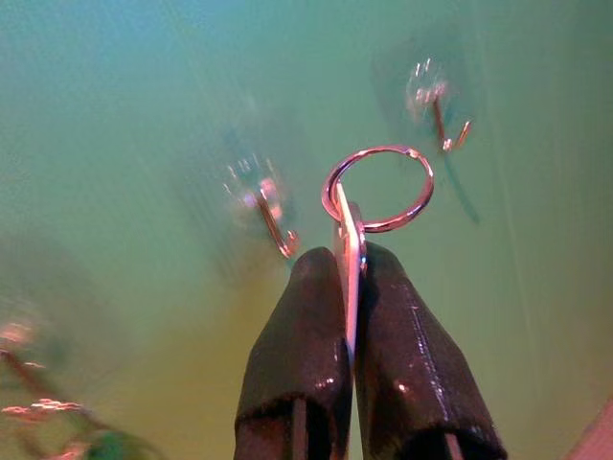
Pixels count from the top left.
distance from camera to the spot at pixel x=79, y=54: 4.2 in
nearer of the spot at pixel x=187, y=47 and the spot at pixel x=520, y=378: The spot at pixel x=187, y=47
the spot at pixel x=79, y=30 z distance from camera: 4.2 in
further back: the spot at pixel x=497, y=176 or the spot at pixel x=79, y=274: The spot at pixel x=497, y=176
